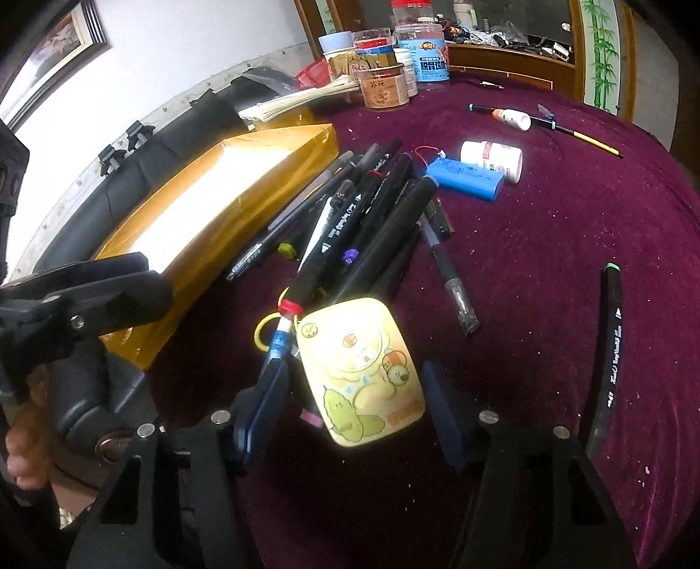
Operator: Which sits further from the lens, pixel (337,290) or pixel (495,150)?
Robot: Pixel (495,150).
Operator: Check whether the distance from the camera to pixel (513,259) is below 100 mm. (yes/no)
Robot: No.
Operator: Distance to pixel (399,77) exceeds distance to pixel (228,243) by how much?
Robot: About 125 mm.
